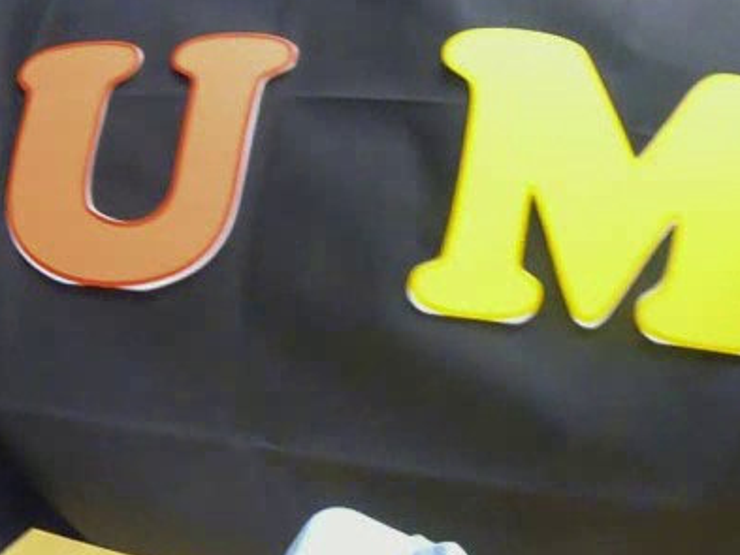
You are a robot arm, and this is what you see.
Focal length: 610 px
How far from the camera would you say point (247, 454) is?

506 mm

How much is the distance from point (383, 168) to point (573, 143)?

152 mm

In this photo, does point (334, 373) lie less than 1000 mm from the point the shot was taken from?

yes

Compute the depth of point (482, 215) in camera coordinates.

467 mm

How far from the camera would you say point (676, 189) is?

446 mm

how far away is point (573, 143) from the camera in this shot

455 mm

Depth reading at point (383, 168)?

477 mm

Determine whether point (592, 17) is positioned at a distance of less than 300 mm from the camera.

no

